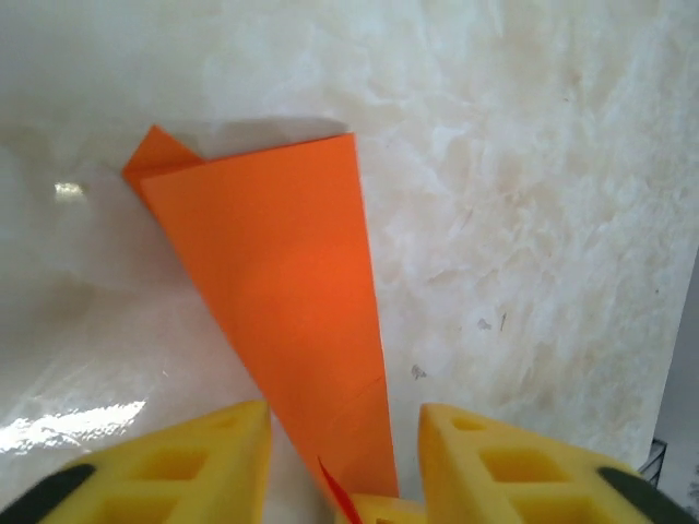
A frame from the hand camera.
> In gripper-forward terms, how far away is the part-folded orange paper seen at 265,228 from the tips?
About 5.3 cm.
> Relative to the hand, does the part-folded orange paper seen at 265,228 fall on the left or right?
Left.
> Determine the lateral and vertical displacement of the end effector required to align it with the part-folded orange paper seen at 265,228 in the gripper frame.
2.4 cm to the left and 2.5 cm up.
